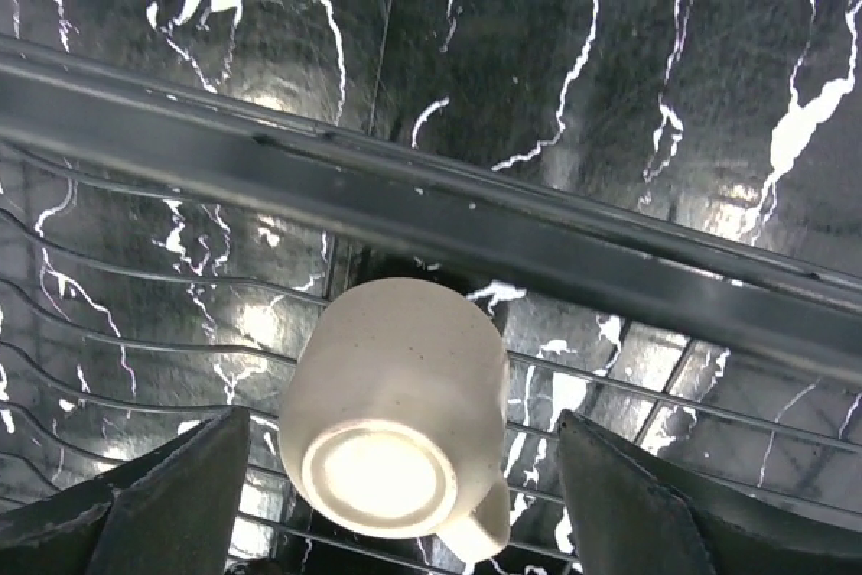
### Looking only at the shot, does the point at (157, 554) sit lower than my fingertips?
Yes.

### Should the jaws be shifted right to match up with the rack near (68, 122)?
No.

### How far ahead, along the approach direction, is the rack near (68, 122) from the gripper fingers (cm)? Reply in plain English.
Counting only the direction the gripper points, the rack near (68, 122) is ahead of the jaw tips by 10.0 cm.

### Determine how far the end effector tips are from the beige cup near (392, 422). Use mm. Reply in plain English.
The gap between the jaw tips and the beige cup near (392, 422) is about 19 mm.

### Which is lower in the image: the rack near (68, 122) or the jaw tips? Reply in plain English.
The jaw tips are lower in the image.

